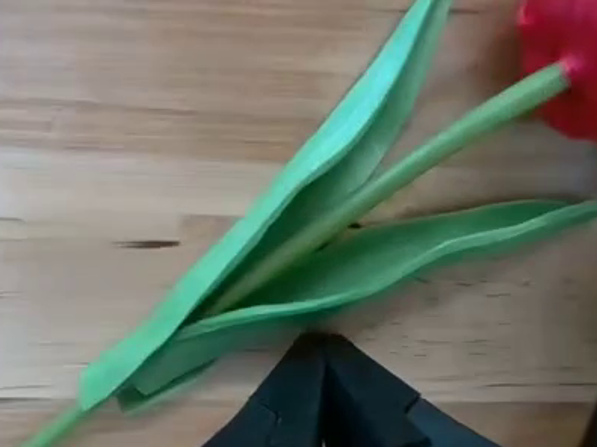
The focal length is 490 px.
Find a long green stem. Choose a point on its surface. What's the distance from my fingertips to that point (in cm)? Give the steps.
Where the fingertips would meet: pixel (326, 356), depth ≈ 10.9 cm
Long green stem: pixel (392, 172), depth ≈ 8.6 cm
Forward = object depth - fingertip depth = 8.6 - 10.9 = -2.3 cm
Right of the fingertips ≈ 0.9 cm
Down from the fingertips ≈ -3.6 cm
Distance = √(forward² + right² + down²) = √((-2.3)² + 0.9² + (-3.6)²) = 4.4 cm
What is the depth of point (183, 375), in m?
0.103
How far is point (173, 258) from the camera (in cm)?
9.5
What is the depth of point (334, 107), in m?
0.086
